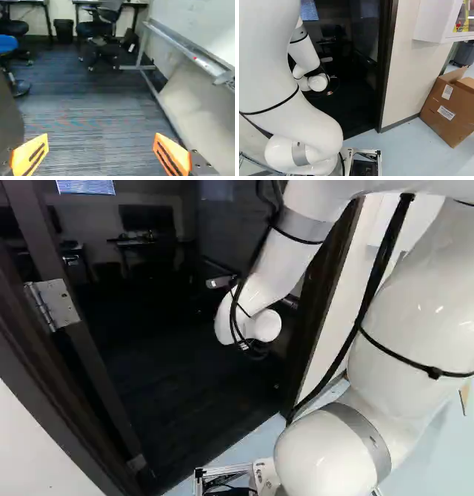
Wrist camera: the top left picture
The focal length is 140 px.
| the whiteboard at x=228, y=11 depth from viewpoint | 33.3 inches |
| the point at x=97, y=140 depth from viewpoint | 44.5 inches |
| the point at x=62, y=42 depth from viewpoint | 113.4 inches |
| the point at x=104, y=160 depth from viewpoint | 38.9 inches |
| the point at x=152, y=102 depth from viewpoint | 65.2 inches |
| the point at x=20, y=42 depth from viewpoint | 105.0 inches |
